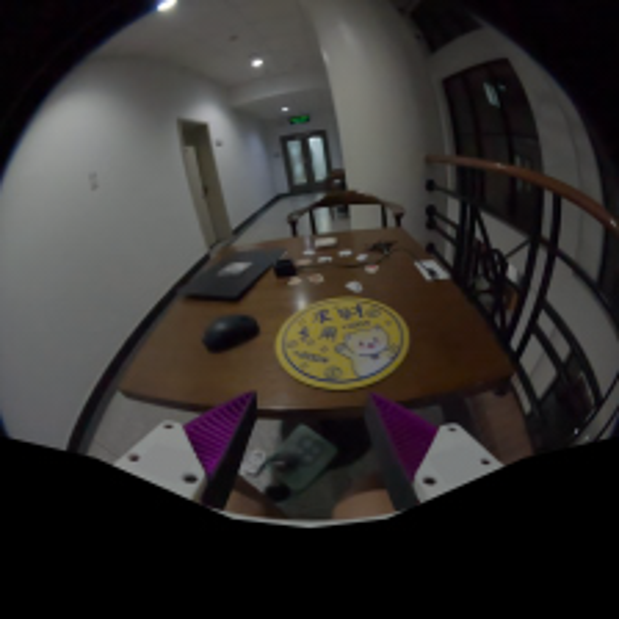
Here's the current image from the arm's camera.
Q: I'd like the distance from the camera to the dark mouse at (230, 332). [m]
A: The camera is 0.413m from the dark mouse at (230, 332).
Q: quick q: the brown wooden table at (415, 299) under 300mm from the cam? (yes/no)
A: no
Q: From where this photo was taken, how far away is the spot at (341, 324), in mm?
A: Close to 420mm.
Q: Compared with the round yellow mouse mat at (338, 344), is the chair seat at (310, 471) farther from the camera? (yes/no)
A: yes
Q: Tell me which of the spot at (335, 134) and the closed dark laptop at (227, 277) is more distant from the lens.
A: That's the spot at (335, 134).
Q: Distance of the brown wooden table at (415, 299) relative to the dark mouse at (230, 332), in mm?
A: Looks like 358mm.
